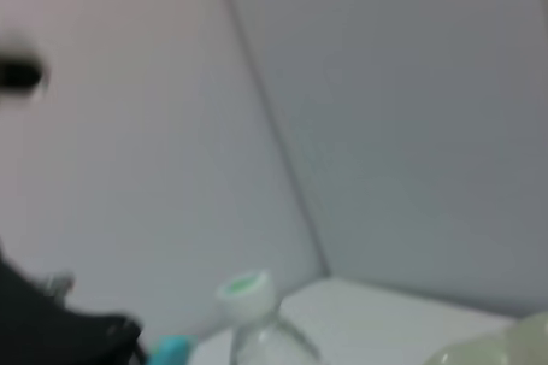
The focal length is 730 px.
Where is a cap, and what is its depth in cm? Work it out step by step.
Position in the image: (246, 295)
Opposite edges: (223, 307), (274, 286)
Size in the image = sqrt((274 - 223)^2 + (307 - 286)^2) = 55 px
Actual size: about 3.0 cm
Depth = focal length * actual size / size in the image = 730 * 3.0 / 55 = 39.8 cm
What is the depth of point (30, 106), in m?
0.752
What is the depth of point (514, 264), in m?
0.628
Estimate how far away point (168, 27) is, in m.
0.797
